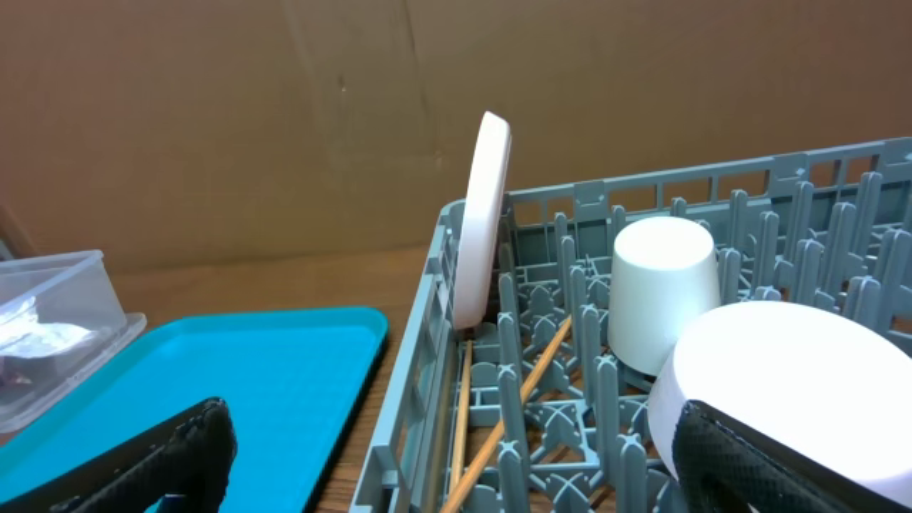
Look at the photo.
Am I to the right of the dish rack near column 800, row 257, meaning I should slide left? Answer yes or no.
No.
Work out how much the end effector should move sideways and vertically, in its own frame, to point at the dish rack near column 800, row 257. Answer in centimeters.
Right 24.3 centimeters / down 6.4 centimeters.
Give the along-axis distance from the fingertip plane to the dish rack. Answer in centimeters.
About 22.2 centimeters.
